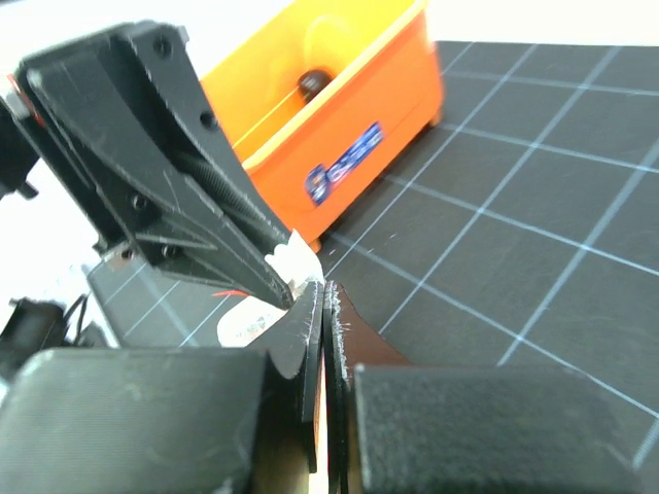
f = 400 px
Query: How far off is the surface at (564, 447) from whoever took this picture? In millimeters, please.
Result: It's roughly 30 mm from the lens.
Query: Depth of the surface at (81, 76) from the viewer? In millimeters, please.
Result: Approximately 142 mm.
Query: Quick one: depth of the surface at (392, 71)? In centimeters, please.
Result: Close to 44.1 cm.
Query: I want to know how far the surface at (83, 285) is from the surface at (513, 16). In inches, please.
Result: That's roughly 32.1 in.
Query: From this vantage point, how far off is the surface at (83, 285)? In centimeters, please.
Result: Roughly 68.8 cm.
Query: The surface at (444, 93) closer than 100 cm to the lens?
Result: Yes
